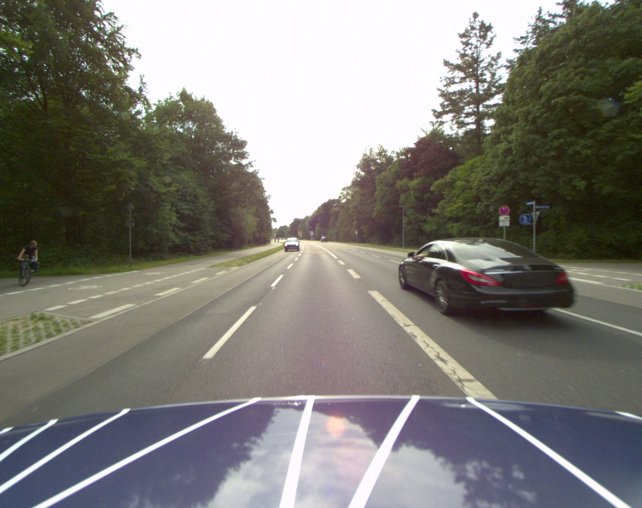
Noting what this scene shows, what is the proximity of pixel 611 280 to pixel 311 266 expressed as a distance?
14958 millimetres

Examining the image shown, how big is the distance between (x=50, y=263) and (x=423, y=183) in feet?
111

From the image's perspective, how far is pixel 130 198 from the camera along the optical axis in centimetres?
2025

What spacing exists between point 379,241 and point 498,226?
1404 inches

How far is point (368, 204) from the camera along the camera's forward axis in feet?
194

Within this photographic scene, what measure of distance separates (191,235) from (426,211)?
25126 millimetres

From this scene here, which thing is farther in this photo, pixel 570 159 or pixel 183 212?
pixel 183 212

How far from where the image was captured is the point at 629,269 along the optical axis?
14.9m

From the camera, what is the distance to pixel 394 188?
42.9 meters

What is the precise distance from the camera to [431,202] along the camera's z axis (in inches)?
1363

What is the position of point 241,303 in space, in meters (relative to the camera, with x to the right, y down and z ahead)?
(-2.12, 1.30, 8.23)

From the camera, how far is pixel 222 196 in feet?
145

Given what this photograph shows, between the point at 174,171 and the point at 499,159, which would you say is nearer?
the point at 499,159

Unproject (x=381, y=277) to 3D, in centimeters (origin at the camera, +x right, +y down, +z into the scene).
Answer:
(238, 90, 1239)

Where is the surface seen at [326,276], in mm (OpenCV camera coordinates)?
(207, 943, 13025)

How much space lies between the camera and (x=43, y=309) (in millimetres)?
7855

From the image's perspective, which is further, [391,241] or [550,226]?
[391,241]

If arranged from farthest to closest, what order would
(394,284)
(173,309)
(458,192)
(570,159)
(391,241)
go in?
(391,241) → (458,192) → (570,159) → (394,284) → (173,309)

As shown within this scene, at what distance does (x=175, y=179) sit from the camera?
26910mm

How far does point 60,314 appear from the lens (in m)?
7.31

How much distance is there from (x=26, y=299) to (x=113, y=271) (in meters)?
7.00

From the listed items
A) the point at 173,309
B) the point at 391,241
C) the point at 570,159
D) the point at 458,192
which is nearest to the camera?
the point at 173,309

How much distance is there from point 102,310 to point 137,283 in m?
4.78
